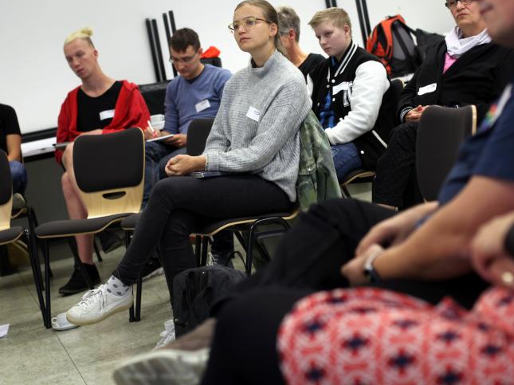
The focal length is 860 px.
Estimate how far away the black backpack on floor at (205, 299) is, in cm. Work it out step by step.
Opposite edges: (240, 271), (175, 336)
Real span ≈ 28.4 cm
Apparent span = √((240 - 175)² + (336 - 271)²) = 92 px
Depth = focal length × real span / apparent span = 860 × 28.4 / 92 = 265.5 cm
